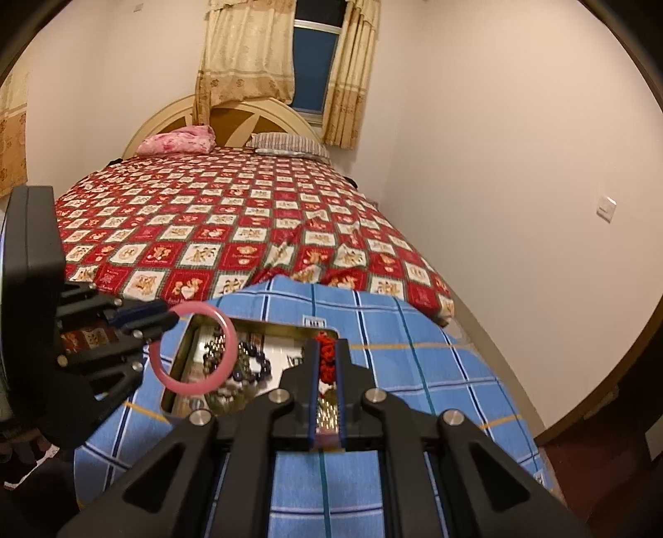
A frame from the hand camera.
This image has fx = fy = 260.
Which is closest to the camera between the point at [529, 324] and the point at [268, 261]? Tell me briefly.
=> Should be the point at [268, 261].
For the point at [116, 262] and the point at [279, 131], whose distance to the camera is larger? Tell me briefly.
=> That would be the point at [279, 131].
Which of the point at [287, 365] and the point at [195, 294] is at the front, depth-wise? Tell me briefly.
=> I'd say the point at [287, 365].
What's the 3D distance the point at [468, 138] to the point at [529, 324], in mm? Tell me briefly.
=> Close to 1192 mm.
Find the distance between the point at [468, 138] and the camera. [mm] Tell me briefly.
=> Approximately 1259 mm.
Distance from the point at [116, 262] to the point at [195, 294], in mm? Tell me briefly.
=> About 232 mm apart.
